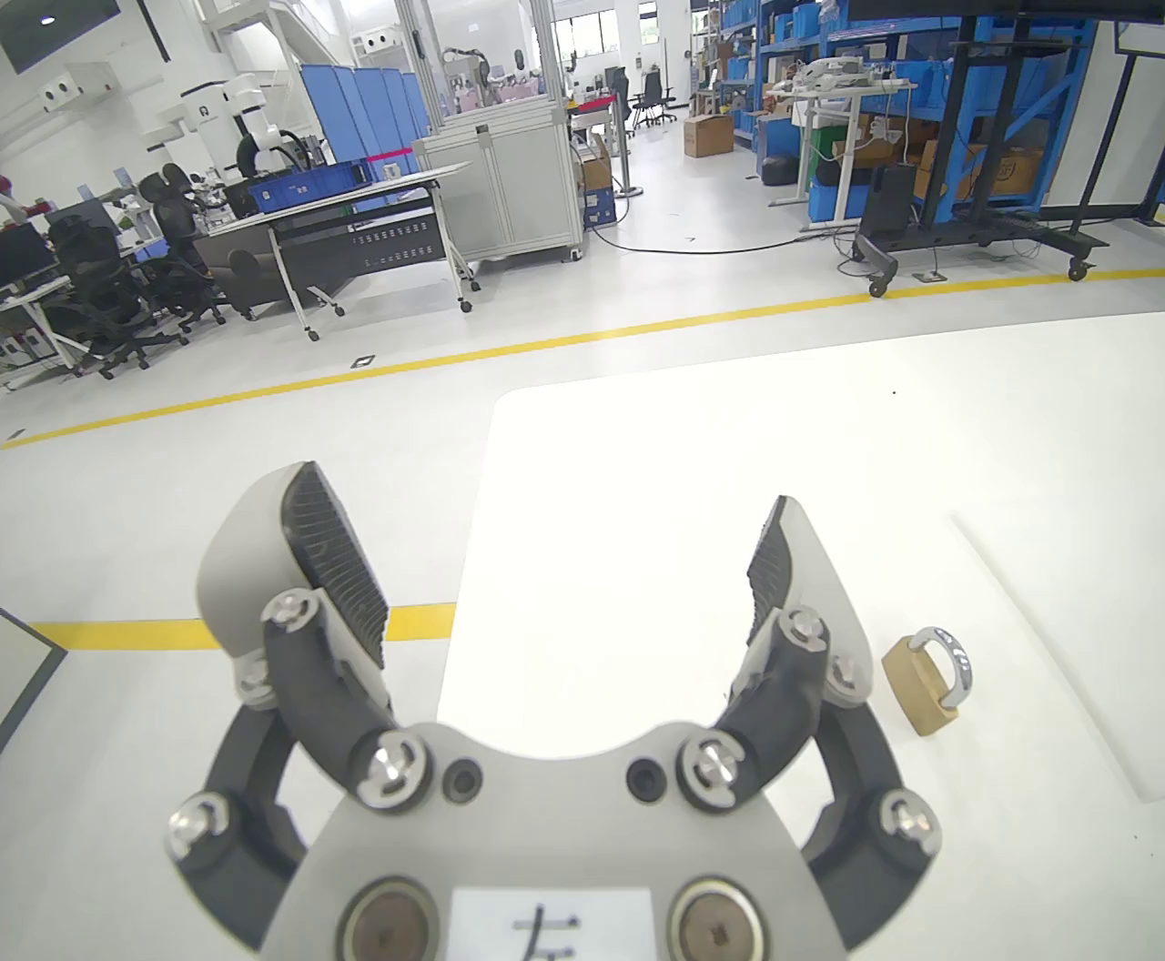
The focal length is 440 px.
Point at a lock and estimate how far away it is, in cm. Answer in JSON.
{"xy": [924, 683], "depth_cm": 21.8}
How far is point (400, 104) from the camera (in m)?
3.502
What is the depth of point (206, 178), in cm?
289.8
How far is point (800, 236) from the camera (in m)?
2.602
